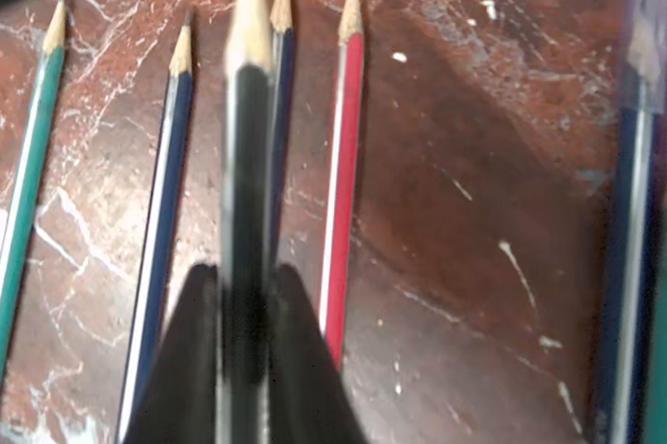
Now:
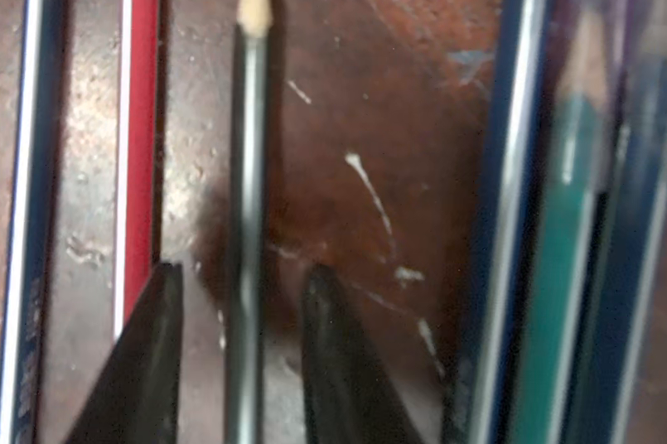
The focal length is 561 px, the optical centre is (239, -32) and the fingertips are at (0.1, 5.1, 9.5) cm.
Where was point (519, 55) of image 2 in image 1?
[634, 177]
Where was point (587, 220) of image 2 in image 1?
out of view
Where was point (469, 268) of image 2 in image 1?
[599, 340]
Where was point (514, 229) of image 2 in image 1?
[635, 311]
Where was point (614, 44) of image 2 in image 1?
out of view
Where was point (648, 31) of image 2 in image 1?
out of view
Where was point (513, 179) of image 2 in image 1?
[632, 271]
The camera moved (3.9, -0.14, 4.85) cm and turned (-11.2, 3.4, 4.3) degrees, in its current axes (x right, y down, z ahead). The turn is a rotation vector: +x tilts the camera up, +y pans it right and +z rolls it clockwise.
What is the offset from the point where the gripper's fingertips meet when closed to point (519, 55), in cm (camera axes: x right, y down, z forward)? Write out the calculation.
Match in image 1: (634, 177)
Lens distortion: small
With the camera's turn undone = (634, 177) rotated by (11.2, -3.4, -4.3) degrees = (579, 28)
Disparity in x = 579 − 519 = 60 px
Pixels from centre = 579 − 239 = 340 px
Depth = (focal length × move right − pixels from centre × move ahead) ÷ disparity = (561 × 3.9 − 340 × 4.85) ÷ 60 = (2187.9 − 1649) ÷ 60 = 538.9 ÷ 60 = 9.0 cm
Right of the camera = (x − centre x) × depth ÷ focal length = (519 − 239) × 9.0 ÷ 561 = 4.5 cm
Down from the camera = (y − centre y) × depth ÷ focal length = (55 − (-32)) × 9.0 ÷ 561 = 1.4 cm
From the fingertips = (right, down, depth) − fingertips = (4.5, 1.4, 9.0) − (0.1, 5.1, 9.5) = (4.4, -3.7, -0.5) cm
Between the fingers? no
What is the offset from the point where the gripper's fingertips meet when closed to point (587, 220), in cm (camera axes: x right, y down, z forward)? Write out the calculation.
Match in image 1: out of view, so can't triangulate
Estimated depth ≈ 8.7 cm
Right of the camera ≈ 5.4 cm
Down from the camera ≈ 3.7 cm
From the fingertips = (right, down, depth) − fingertips = (5.4, 3.7, 8.7) − (0.1, 5.1, 9.5) = (5.3, -1.4, -0.8) cm
Between the fingers? no
